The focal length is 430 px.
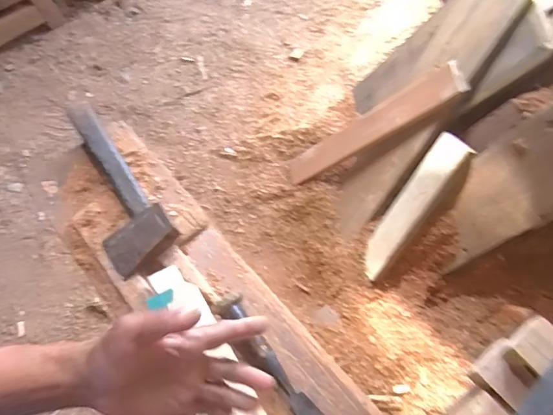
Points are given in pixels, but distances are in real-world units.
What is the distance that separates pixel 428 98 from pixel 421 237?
1.172 ft

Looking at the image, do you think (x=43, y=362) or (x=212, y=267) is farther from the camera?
(x=212, y=267)

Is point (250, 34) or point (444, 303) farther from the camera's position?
point (250, 34)

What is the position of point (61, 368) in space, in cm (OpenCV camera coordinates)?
(-19.1, 14.3, 38.0)

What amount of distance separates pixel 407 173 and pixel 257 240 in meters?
0.523

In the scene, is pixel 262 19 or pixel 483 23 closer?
pixel 483 23

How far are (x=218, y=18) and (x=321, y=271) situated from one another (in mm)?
1240

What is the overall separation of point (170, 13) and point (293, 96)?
2.299 ft

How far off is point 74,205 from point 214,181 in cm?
79.5

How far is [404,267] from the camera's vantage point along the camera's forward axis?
1.165 metres

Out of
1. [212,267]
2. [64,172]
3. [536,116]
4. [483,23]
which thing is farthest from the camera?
[483,23]

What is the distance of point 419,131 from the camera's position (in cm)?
112.3

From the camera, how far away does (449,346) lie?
3.608 feet

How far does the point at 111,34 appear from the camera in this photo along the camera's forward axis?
1.787m

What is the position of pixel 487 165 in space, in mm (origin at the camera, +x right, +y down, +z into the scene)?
(494, -98, 998)

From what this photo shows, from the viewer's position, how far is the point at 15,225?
4.743 feet

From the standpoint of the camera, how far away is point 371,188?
1.232 metres

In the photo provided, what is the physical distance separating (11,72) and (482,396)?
1.906 meters

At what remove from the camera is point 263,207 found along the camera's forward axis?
1431 millimetres

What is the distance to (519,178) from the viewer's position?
0.950 m

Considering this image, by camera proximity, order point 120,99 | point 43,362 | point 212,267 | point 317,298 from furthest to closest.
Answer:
point 120,99 → point 317,298 → point 212,267 → point 43,362

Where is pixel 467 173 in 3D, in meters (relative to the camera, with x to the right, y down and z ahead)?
(0.460, -0.082, 1.028)

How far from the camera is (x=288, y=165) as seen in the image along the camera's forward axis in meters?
1.465
